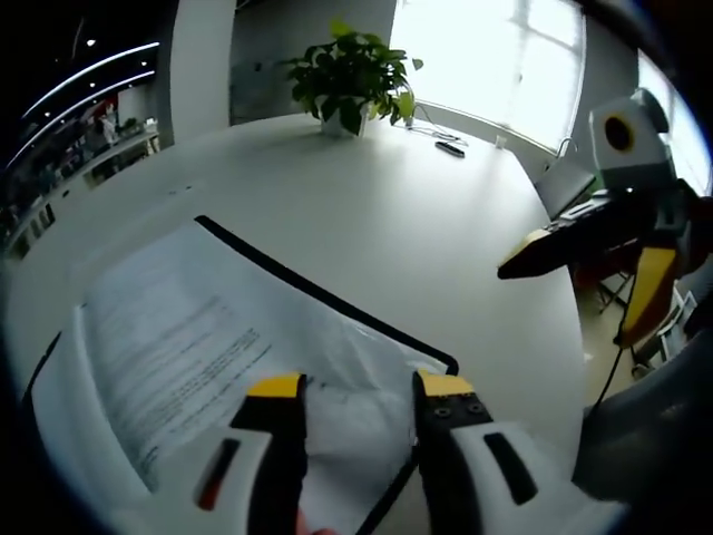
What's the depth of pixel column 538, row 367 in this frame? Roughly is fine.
That's 14 cm.

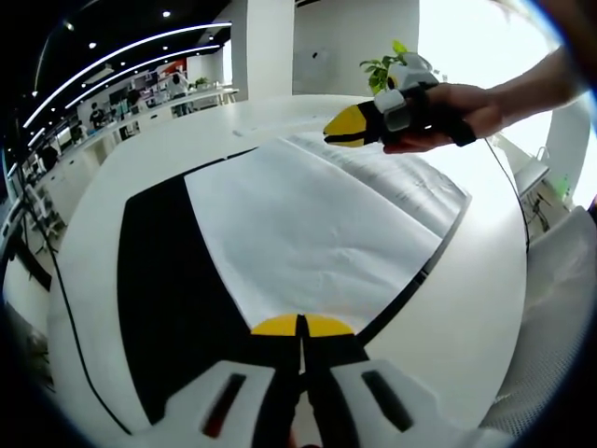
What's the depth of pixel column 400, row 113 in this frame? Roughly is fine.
That's 17 cm.

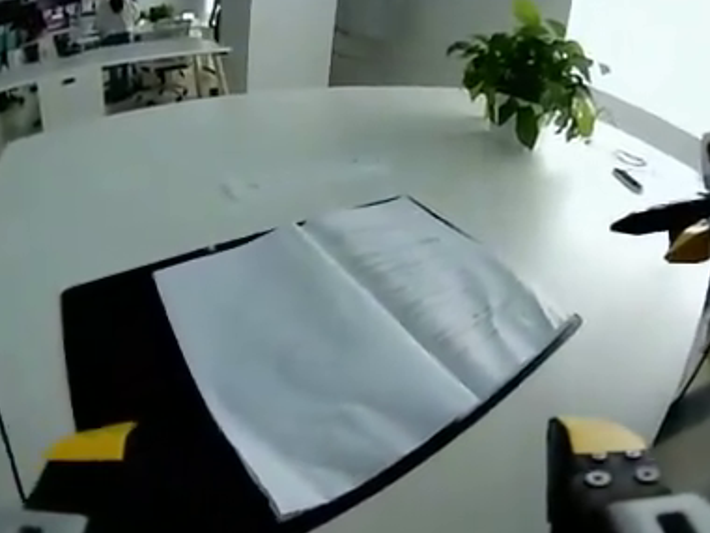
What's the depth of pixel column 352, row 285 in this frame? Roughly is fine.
That's 40 cm.

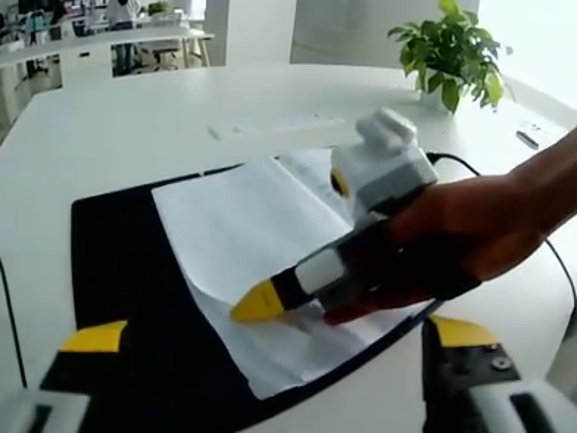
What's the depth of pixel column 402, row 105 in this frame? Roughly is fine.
That's 85 cm.

